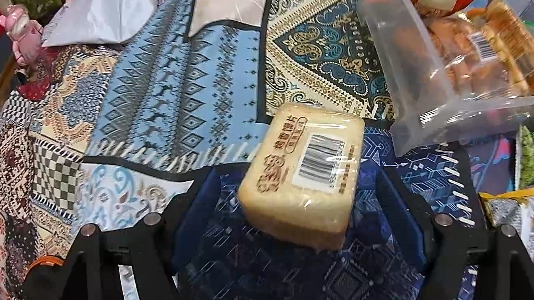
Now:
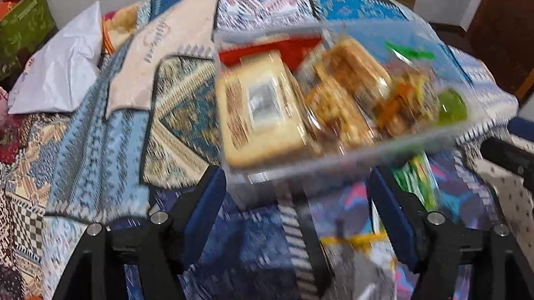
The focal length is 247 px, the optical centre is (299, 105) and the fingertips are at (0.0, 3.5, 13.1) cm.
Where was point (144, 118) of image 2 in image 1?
[255, 36]
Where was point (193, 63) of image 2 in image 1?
out of view
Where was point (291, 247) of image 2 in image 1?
[457, 200]
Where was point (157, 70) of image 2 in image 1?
out of view
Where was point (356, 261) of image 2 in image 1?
[522, 215]
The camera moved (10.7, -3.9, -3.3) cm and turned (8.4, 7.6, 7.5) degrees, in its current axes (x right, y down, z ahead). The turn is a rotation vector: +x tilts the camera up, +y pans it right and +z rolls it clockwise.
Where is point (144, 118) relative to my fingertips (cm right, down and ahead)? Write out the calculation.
Match in image 1: (255, 36)
Lens distortion: too large to triangulate
Depth by eye ≈ 25.1 cm
Right of the camera ≈ -18.4 cm
Down from the camera ≈ 1.6 cm
Offset = (right, down, depth) − fingertips = (-18.4, 1.6, 25.1) − (0.0, 3.5, 13.1) = (-18.4, -1.9, 12.0) cm
Between the fingers? no
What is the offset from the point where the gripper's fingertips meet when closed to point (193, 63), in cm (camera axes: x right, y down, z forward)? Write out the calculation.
Match in image 1: out of view, so can't triangulate
Depth by eye ≈ 30.6 cm
Right of the camera ≈ -14.1 cm
Down from the camera ≈ -5.6 cm
Offset = (right, down, depth) − fingertips = (-14.1, -5.6, 30.6) − (0.0, 3.5, 13.1) = (-14.1, -9.1, 17.5) cm
Between the fingers? no
